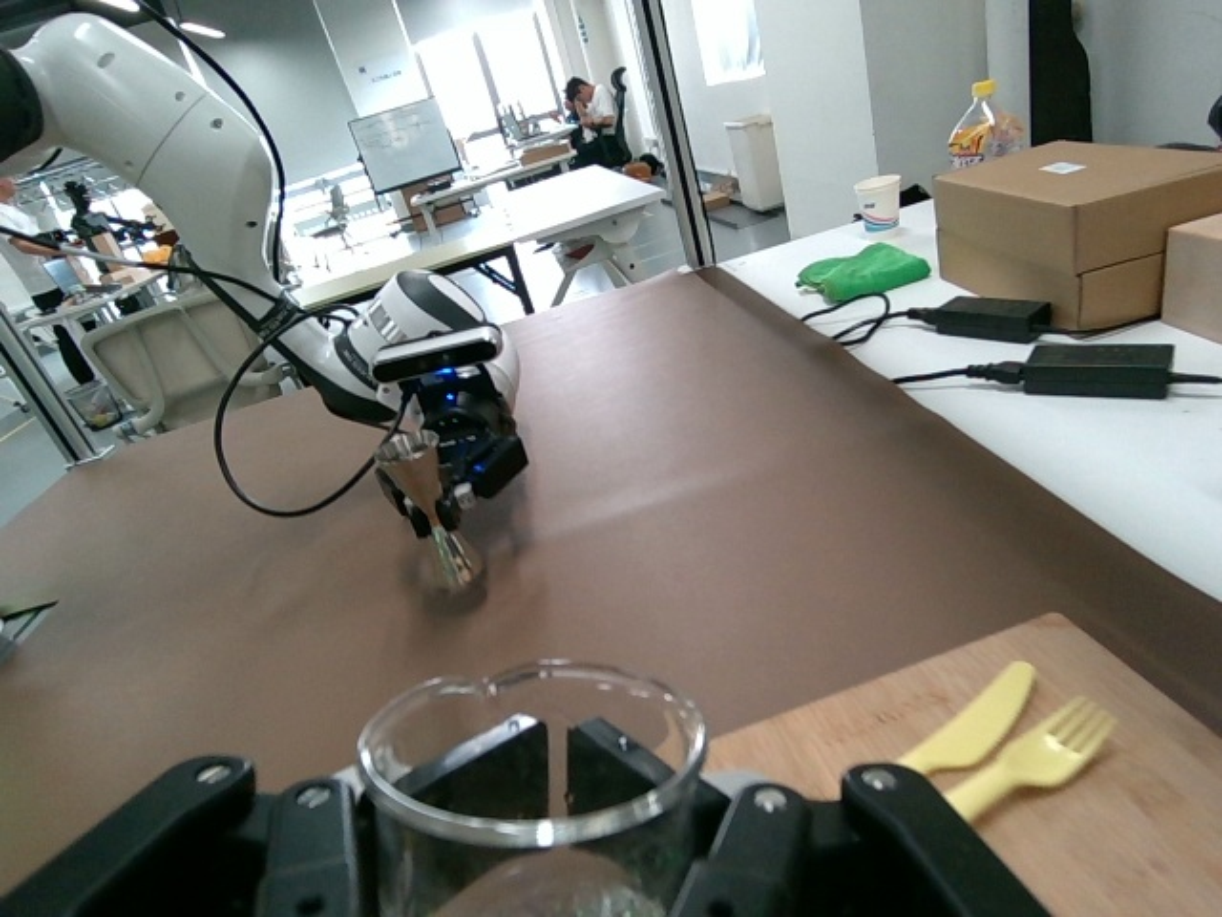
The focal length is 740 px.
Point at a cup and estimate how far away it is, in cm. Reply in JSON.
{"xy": [531, 788], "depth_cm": 12.9}
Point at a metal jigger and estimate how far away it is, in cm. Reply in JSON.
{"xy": [405, 457], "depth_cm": 52.7}
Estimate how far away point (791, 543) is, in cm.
55.7
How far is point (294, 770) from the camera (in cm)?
48.3
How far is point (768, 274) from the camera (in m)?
1.212
